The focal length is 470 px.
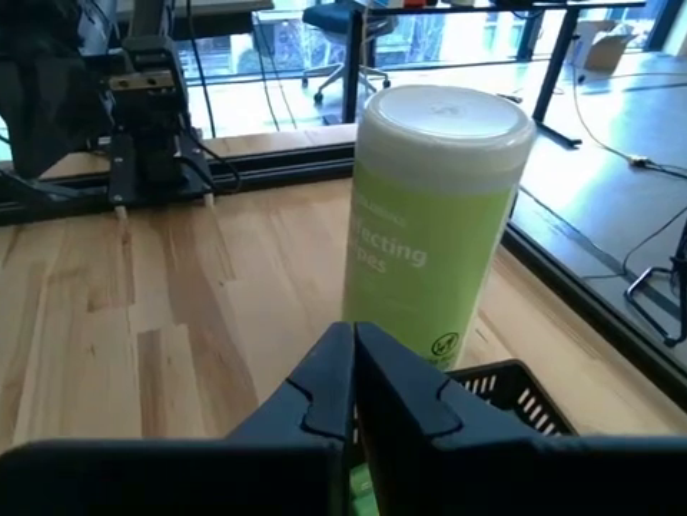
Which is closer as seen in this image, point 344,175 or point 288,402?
point 288,402

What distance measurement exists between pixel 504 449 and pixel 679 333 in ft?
6.55

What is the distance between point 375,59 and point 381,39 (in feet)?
0.48

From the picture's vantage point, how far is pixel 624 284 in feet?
6.12

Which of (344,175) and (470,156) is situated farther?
(344,175)

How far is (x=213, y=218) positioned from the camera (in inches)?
21.89

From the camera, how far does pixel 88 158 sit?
64.2 cm

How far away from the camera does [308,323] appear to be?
1.410 ft

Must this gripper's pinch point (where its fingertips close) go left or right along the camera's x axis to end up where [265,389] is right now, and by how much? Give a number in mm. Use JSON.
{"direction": "left", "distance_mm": 66}

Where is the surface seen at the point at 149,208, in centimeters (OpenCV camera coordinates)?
(-24.3, -6.2, 56.6)

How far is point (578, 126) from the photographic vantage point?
3155 millimetres

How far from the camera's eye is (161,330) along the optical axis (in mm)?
409

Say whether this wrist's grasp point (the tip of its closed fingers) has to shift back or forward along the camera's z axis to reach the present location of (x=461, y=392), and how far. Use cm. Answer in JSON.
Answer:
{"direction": "back", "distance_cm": 3.8}

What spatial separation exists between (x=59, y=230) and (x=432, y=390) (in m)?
0.57

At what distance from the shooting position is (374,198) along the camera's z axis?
0.29 meters

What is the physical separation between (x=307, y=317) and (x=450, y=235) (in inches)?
7.74

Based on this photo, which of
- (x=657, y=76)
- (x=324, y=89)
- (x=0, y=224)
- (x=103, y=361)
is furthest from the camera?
(x=657, y=76)

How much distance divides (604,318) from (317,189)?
1.199ft

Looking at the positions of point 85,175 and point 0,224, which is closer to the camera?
point 0,224

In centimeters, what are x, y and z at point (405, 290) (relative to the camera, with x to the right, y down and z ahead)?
(4.0, 2.1, 31.0)

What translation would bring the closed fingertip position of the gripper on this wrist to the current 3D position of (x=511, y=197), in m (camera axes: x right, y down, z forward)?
(0.096, -0.055, 0.174)

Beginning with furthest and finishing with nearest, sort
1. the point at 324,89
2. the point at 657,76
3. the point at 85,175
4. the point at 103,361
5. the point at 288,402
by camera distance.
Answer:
the point at 657,76 > the point at 324,89 > the point at 85,175 > the point at 103,361 > the point at 288,402

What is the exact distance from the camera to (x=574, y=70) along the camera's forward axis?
3.81 m

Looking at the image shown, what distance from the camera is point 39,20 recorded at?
292mm

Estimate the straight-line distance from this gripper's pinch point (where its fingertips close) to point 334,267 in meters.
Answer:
0.39

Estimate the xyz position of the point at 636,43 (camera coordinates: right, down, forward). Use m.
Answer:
(2.794, -2.050, 4.602)

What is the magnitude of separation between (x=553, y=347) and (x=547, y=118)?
3.24m
